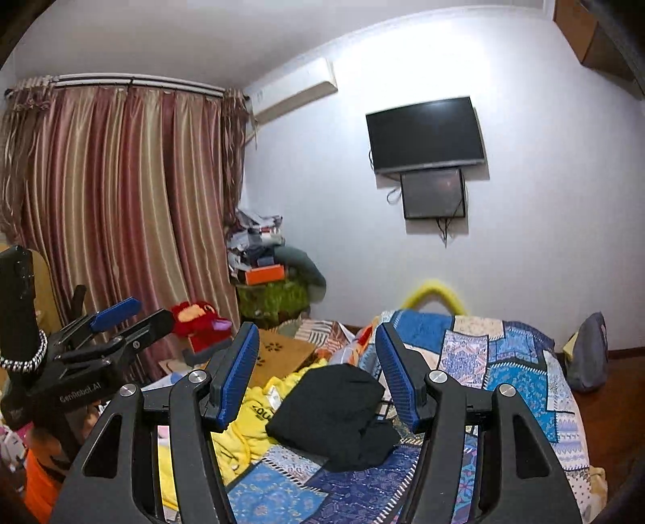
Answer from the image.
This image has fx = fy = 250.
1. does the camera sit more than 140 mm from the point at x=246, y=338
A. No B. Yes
A
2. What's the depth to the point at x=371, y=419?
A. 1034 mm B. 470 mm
B
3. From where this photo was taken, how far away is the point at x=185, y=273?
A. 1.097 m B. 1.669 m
B
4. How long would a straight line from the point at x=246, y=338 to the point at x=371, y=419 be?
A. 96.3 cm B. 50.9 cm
B
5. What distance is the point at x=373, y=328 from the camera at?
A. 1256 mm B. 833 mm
B
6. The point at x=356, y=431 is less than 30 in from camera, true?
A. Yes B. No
A
